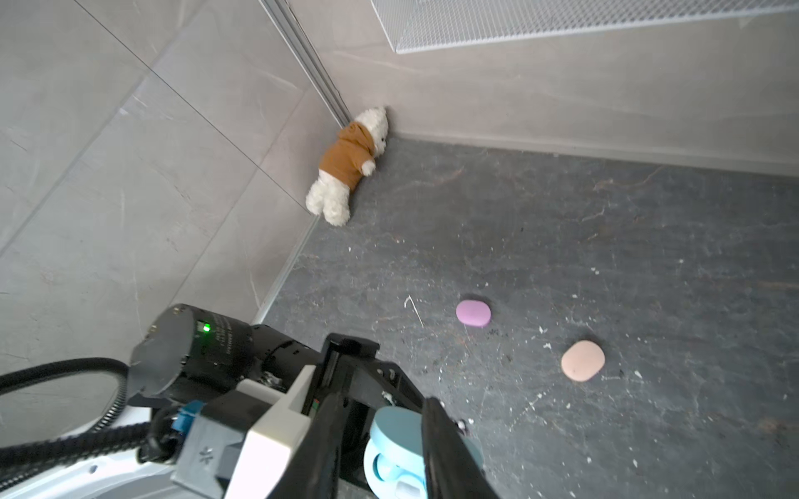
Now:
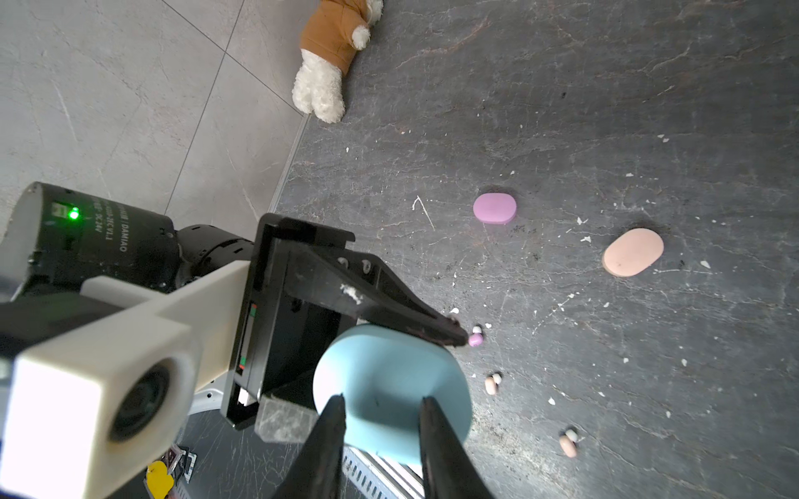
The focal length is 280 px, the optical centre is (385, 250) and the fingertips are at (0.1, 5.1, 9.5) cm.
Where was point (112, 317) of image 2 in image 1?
[272, 410]
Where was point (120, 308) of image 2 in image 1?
[269, 403]
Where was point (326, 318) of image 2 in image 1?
[357, 410]
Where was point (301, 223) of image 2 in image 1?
[352, 341]
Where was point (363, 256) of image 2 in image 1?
[389, 366]
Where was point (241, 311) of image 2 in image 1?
[305, 403]
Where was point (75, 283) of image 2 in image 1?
[201, 378]
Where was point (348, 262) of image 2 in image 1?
[382, 372]
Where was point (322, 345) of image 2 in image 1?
[352, 428]
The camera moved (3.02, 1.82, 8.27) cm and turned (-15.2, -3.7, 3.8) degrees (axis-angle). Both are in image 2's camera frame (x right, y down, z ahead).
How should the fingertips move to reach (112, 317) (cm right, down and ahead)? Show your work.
Match in image 1: (272, 410)
Lens distortion: small
Corrected for the turn = (272, 410) rotated by (15.2, 3.7, -3.8) degrees = (310, 326)
Parallax in x = 310 − 112 = 198 px
Pixels from centre = 310 − 385 = -75 px
Depth = (focal length × move right − pixels from centre × move ahead) ÷ parallax = (280 × 3.02 − (-75) × 8.27) ÷ 198 = (845.6 − (-620.25)) ÷ 198 = 1465.85 ÷ 198 = 7.4 cm
Right of the camera = (x − centre x) × depth ÷ focal length = (112 − 385) × 7.4 ÷ 280 = -7.2 cm
Down from the camera = (y − centre y) × depth ÷ focal length = (317 − 250) × 7.4 ÷ 280 = 1.8 cm
Offset = (right, down, depth) − fingertips = (-7.2, 1.8, 7.4) − (0.1, 5.1, 9.5) = (-7.3, -3.3, -2.1) cm
Would the fingertips close on that exact spot? no
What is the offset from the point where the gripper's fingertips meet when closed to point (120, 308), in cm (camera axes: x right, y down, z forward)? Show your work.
Match in image 1: (269, 403)
Lens distortion: small
Corrected for the turn = (269, 403) rotated by (15.2, 3.7, -3.8) degrees = (307, 321)
Parallax in x = 307 − 120 = 187 px
Pixels from centre = 307 − 385 = -78 px
Depth = (focal length × move right − pixels from centre × move ahead) ÷ parallax = (280 × 3.02 − (-78) × 8.27) ÷ 187 = (845.6 − (-645.06)) ÷ 187 = 1490.66 ÷ 187 = 8.0 cm
Right of the camera ≈ -7.5 cm
Down from the camera ≈ 1.5 cm
Offset = (right, down, depth) − fingertips = (-7.5, 1.5, 8.0) − (0.1, 5.1, 9.5) = (-7.6, -3.6, -1.5) cm
Would the fingertips close on that exact spot? no
